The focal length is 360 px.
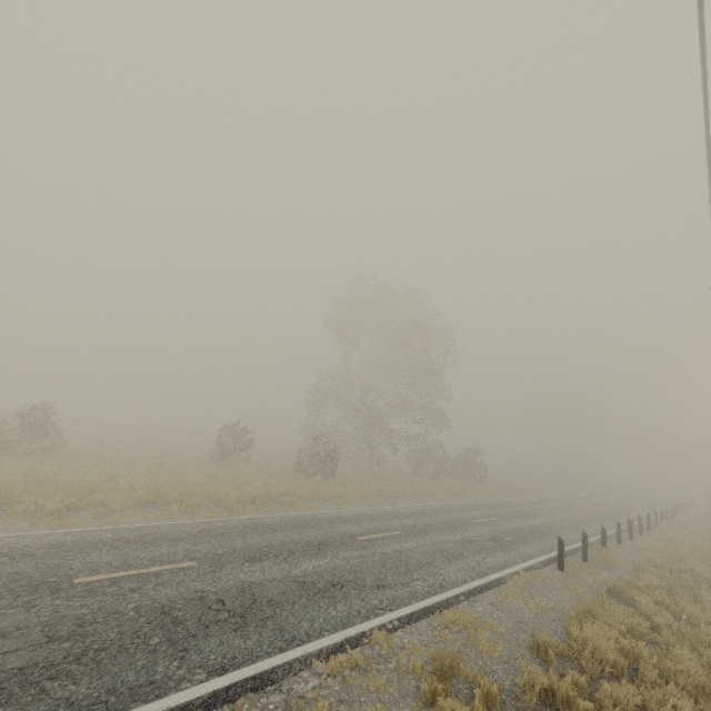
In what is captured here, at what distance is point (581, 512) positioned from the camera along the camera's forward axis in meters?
23.6

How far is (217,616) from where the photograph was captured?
6.17m

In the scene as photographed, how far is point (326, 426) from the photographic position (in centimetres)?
3272

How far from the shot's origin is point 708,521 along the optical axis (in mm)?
24844

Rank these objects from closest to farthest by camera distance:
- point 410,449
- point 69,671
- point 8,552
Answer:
point 69,671, point 8,552, point 410,449

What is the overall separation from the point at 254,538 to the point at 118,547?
11.0 feet

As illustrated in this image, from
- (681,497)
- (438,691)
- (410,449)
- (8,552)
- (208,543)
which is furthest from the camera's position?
(681,497)

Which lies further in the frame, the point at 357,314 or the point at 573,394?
the point at 573,394

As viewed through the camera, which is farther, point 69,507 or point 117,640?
point 69,507

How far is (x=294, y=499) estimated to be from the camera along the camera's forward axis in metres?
16.3

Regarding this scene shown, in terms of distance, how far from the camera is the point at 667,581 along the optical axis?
11.0 metres

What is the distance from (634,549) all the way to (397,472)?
19086mm

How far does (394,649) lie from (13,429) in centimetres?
2203

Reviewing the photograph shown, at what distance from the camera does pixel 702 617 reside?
8.62 meters

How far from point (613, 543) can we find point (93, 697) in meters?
20.2

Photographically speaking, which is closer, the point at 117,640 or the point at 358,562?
the point at 117,640

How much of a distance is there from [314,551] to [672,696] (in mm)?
7434

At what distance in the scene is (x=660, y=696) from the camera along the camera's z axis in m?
5.43

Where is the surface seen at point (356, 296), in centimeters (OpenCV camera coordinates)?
(5, -569, 3406)

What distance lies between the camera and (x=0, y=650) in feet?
15.4
